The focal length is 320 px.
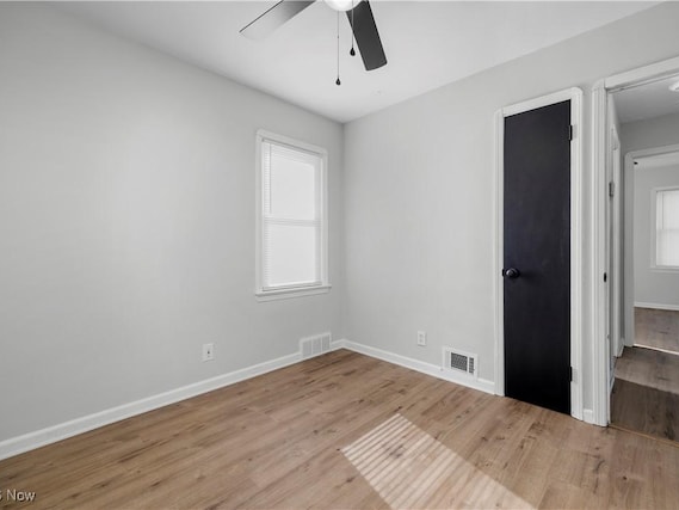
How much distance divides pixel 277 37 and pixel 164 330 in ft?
7.50

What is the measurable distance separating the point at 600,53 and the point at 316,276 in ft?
9.85

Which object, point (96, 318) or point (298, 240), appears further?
point (298, 240)

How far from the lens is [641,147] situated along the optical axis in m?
3.12

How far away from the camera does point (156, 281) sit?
242cm

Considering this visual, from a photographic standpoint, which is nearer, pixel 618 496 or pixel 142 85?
pixel 618 496

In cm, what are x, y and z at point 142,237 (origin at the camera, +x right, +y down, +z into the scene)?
(-142, -13, 235)

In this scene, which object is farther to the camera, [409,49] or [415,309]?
[415,309]

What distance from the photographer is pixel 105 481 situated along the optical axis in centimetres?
165

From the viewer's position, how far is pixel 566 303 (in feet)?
7.08

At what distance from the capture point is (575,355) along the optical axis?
2109 mm

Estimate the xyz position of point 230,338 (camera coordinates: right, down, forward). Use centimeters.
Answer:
(-95, 74, 284)

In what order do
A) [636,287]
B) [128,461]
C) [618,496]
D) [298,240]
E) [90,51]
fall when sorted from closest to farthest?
[618,496] < [128,461] < [90,51] < [298,240] < [636,287]

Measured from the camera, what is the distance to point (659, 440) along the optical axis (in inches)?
72.0

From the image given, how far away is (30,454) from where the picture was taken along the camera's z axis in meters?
1.89

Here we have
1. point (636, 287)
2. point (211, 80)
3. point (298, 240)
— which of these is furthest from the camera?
point (636, 287)

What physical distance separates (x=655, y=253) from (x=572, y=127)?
4057mm

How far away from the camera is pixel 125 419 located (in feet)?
7.39

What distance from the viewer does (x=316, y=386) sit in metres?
2.76

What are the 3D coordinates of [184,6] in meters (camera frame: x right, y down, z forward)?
(-0.94, -1.51, 1.97)

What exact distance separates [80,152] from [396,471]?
2708mm

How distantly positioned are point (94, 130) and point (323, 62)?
1696 mm

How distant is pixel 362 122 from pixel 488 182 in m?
1.68
